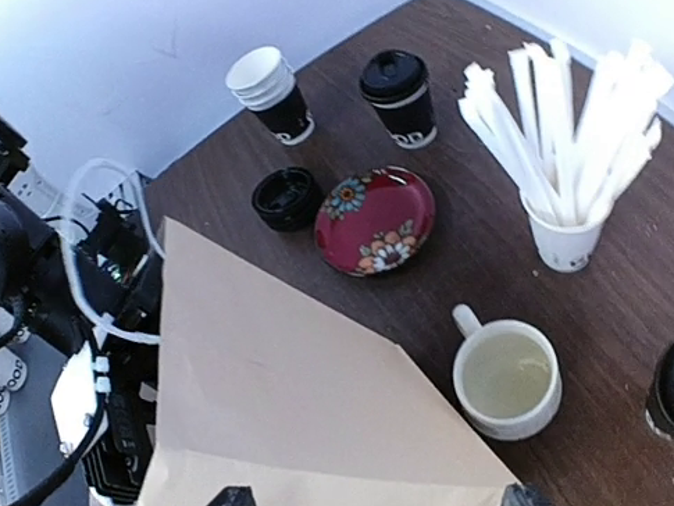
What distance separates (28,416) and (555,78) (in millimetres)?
926

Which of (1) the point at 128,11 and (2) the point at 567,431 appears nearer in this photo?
(2) the point at 567,431

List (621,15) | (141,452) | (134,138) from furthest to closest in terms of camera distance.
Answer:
1. (134,138)
2. (621,15)
3. (141,452)

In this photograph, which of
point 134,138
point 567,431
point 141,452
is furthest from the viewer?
point 134,138

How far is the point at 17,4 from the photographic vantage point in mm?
564

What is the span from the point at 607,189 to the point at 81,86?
809 mm

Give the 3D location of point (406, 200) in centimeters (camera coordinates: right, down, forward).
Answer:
(8.7, -6.5, 58.5)

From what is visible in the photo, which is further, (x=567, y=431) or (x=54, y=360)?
(x=54, y=360)

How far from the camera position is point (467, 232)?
0.540m

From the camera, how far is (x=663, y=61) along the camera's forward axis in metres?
0.474

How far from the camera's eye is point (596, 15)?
0.536m

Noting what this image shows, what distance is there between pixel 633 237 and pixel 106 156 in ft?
2.893

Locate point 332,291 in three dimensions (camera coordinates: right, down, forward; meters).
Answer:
(-0.005, 0.047, 0.575)

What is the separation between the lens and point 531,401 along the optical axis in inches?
16.39

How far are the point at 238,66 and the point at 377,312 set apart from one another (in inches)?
16.17

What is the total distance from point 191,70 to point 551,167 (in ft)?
2.203

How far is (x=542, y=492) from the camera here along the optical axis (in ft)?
1.230

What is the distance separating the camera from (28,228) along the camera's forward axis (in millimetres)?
219

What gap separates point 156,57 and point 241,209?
1.096 feet

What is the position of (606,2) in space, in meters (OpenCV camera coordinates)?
(0.357, -0.343, 0.502)

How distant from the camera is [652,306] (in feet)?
1.347

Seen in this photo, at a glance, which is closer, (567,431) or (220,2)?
(567,431)

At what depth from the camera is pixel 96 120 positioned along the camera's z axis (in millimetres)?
774
